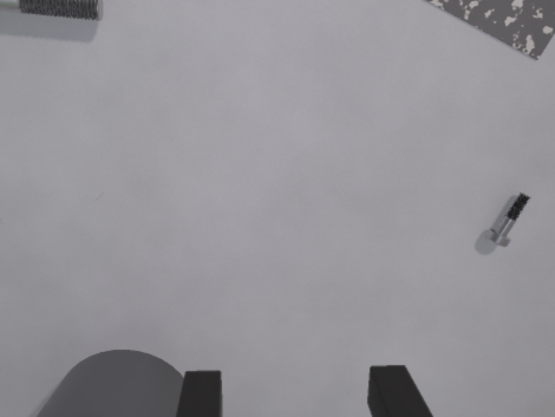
**Question:** Is point (491, 339) or is point (259, 25) the farther one from the camera?
A) point (491, 339)
B) point (259, 25)
**Answer:** A)

**Question:** Can you tell how far the bolt located at (508, 222) is from the camera?
A) 384 mm
B) 227 mm
C) 648 mm
D) 135 mm
**Answer:** B)

**Question:** Tell me how far into the scene point (70, 26) sits, measured from the camera.
A) 98 mm
B) 49 mm
C) 25 mm
D) 195 mm
**Answer:** D)

**Question:** Are the camera and point (5, 375) separated by more than 200 mm?
A) No
B) Yes
**Answer:** B)

**Question:** camera to point (102, 306) distance pls
A) 410 mm
B) 132 mm
C) 233 mm
D) 722 mm
**Answer:** C)

**Question:** Distance, point (491, 339) to the bolt located at (508, 222)?
A) 42 mm
B) 120 mm
C) 85 mm
D) 60 mm
**Answer:** D)

**Question:** Distance of point (540, 216) from camera < 180 mm?
A) Yes
B) No
**Answer:** B)

